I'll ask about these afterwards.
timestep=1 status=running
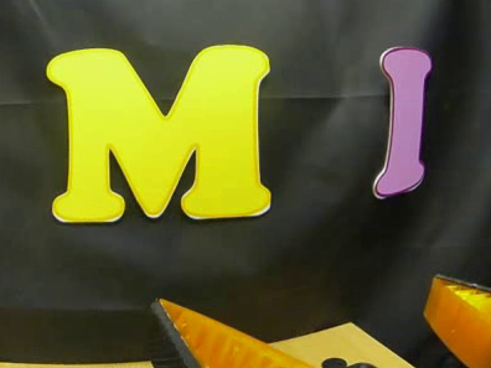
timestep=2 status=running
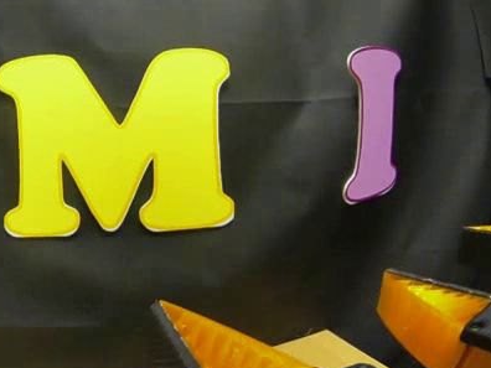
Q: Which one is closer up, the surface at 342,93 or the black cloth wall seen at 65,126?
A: The black cloth wall seen at 65,126
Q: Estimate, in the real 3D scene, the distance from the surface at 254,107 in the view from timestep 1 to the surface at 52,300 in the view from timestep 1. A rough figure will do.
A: Roughly 41 centimetres
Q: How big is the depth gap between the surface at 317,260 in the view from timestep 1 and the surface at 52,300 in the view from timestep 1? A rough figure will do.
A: Roughly 16 centimetres
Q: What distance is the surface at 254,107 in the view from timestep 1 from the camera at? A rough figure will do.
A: Roughly 53 centimetres
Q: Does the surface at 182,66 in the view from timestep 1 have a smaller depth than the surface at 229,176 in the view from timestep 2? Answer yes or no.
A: Yes
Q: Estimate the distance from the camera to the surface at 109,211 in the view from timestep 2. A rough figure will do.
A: Roughly 53 centimetres
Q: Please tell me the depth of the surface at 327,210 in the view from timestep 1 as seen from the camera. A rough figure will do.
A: Roughly 62 centimetres
